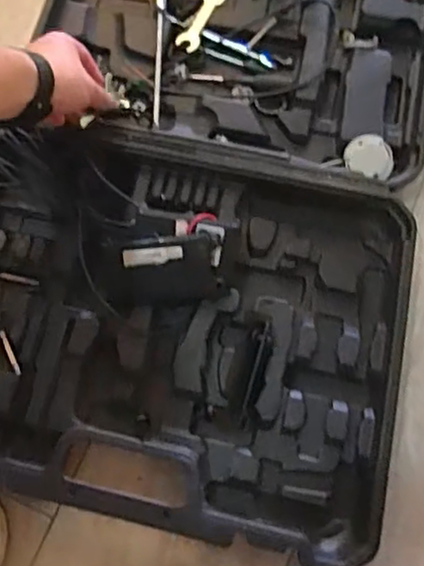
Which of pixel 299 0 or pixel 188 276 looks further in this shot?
pixel 299 0

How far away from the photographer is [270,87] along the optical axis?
66.2 cm

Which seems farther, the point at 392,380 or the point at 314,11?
the point at 314,11

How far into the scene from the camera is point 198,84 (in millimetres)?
674

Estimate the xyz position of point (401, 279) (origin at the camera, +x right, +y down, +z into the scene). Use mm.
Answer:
(172, -4, 594)

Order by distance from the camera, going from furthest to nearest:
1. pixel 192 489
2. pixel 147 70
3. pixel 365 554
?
pixel 147 70 > pixel 192 489 > pixel 365 554

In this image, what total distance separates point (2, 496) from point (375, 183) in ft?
1.46

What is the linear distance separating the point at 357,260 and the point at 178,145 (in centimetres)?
20.5

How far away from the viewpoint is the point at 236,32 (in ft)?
2.21

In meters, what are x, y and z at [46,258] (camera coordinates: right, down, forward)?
(-0.161, -0.024, 0.621)

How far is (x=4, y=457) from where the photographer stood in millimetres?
559

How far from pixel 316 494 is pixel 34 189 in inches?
14.91

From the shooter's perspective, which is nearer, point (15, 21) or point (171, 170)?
point (171, 170)

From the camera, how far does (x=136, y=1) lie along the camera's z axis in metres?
0.71

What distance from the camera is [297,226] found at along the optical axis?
2.089 ft

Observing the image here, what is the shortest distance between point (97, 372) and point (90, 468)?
3.23 inches

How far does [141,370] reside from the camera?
59.1 cm

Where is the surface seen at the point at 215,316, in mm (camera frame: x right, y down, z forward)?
(3, 30, 598)

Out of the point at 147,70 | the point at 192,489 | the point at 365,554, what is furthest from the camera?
the point at 147,70

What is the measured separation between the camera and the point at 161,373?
0.60 metres

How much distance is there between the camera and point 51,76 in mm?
494

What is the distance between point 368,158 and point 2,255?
374mm

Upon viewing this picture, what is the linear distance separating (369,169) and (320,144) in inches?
2.29
